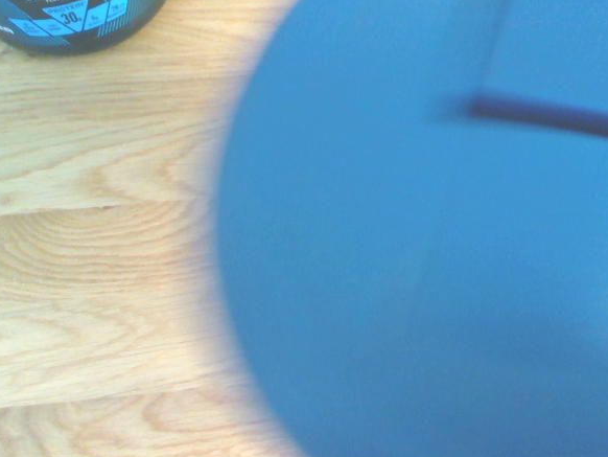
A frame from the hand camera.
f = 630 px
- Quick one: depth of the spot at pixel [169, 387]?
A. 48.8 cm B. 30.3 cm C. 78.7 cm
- B
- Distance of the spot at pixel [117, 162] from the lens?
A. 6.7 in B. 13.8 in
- B
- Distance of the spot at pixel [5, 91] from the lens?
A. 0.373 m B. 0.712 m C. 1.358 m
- A
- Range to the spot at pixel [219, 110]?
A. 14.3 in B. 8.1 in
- A
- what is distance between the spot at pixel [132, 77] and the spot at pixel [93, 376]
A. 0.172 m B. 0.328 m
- A
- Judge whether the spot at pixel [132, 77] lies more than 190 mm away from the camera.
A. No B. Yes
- B
